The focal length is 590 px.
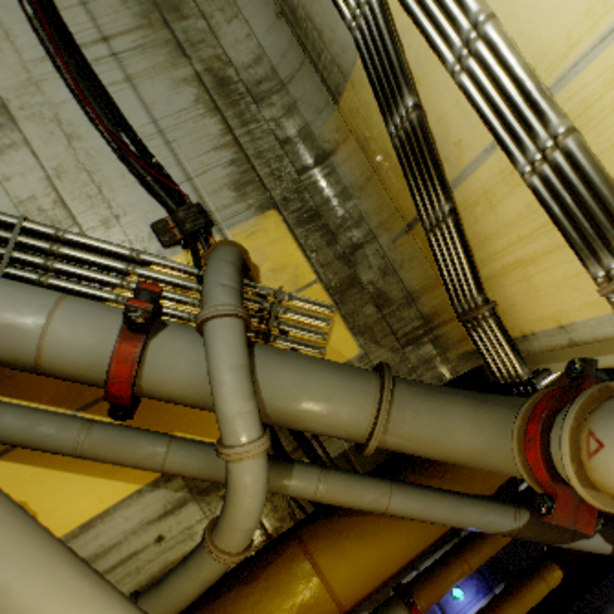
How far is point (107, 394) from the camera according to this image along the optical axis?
3.67 meters

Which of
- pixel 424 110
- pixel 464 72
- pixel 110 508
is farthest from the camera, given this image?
pixel 110 508

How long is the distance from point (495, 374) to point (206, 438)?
2.11 meters

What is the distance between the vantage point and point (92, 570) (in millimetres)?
3187

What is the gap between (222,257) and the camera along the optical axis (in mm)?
4030

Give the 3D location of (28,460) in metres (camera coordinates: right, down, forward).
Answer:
(-1.75, 1.00, 4.16)

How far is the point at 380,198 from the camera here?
451cm

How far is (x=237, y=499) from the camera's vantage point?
358 cm

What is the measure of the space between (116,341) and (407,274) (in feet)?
7.12

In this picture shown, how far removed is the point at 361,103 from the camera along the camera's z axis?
4.07 m

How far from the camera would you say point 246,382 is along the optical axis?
3524 mm

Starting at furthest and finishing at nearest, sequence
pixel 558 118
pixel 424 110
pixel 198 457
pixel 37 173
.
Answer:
pixel 37 173 > pixel 198 457 > pixel 424 110 > pixel 558 118

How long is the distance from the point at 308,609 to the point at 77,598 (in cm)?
159

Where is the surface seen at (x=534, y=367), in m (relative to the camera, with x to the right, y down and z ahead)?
(1.61, 0.43, 3.91)

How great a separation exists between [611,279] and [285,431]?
2665mm

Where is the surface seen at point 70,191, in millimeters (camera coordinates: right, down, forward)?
(-1606, -807, 4497)

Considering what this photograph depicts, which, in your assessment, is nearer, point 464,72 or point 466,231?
point 464,72

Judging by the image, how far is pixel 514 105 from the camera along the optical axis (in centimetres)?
247

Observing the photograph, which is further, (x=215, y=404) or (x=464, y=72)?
(x=215, y=404)

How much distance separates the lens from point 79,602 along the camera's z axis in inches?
118

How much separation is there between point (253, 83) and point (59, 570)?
11.8 feet

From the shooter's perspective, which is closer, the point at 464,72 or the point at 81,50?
the point at 464,72

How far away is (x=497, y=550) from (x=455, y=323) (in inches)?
75.0
